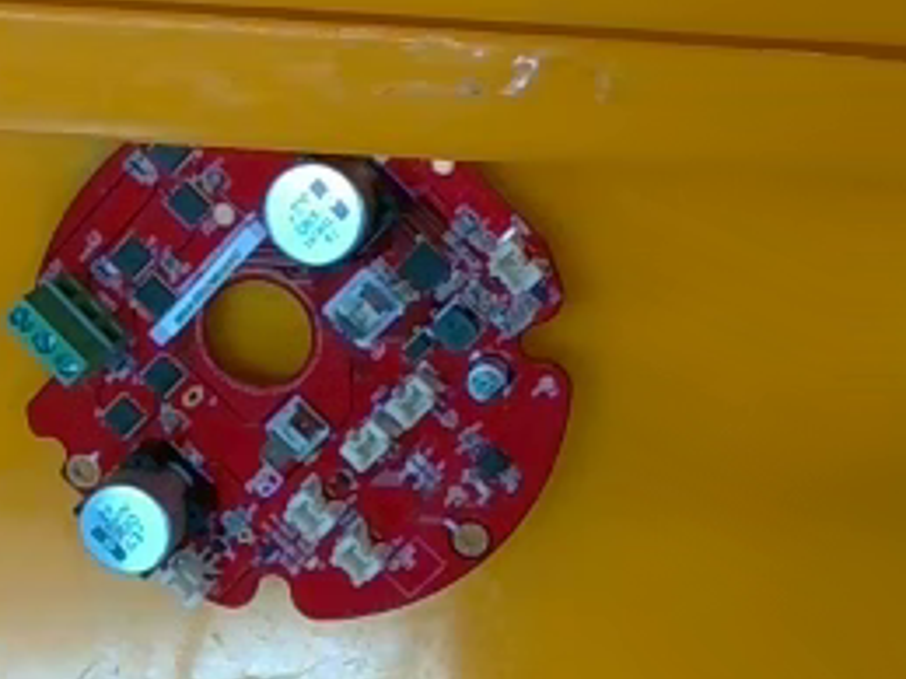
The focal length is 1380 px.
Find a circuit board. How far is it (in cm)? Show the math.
Pixel: (418, 418)
Endpoints: (47, 369), (567, 400)
Apparent size = sqrt((567 - 47)^2 + (400 - 369)^2) = 521 px
True size ≈ 8.5 cm
Depth = focal length * true size / apparent size = 1380 * 8.5 / 521 = 22.5 cm
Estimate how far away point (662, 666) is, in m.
0.268
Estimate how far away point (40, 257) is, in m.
0.234
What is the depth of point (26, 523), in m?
0.255
